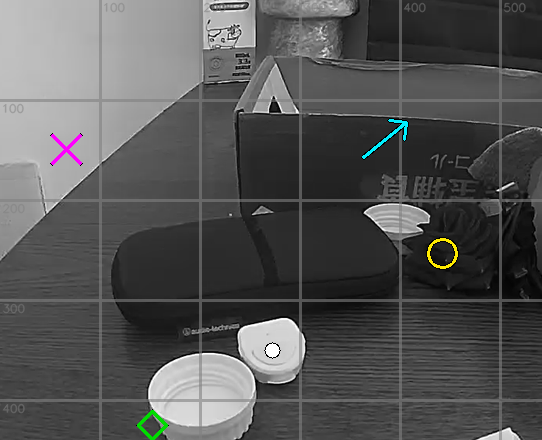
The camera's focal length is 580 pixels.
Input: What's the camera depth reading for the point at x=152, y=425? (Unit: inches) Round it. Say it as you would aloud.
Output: nine inches
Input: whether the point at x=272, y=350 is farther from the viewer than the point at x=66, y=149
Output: no
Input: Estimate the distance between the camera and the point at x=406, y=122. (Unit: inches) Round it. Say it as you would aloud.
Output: thirteen inches
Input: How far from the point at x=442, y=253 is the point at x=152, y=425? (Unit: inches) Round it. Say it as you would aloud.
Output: seven inches
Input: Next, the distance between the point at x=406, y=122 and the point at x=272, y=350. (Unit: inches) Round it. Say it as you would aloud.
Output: seven inches
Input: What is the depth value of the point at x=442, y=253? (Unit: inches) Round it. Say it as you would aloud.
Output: eleven inches
